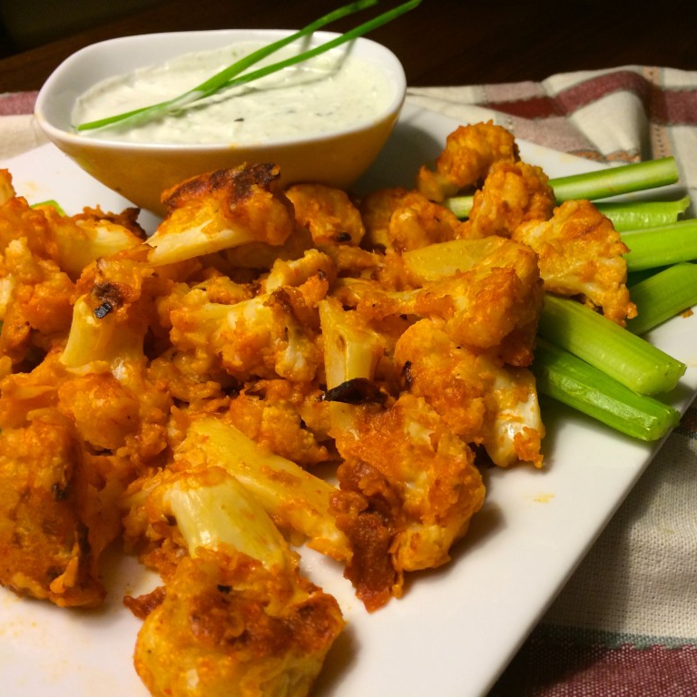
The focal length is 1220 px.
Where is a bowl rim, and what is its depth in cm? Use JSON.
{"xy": [173, 37], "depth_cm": 42.4}
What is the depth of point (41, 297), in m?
0.333
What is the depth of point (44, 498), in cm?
29.2
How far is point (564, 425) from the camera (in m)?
0.335
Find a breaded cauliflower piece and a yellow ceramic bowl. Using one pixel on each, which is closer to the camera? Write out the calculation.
Breaded cauliflower piece: pixel (401, 494), depth ≈ 30.9 cm
Yellow ceramic bowl: pixel (200, 158), depth ≈ 36.9 cm
Comparison: 30.9 < 36.9
Closer to the camera: breaded cauliflower piece
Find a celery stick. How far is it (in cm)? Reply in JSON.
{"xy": [598, 183], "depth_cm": 40.2}
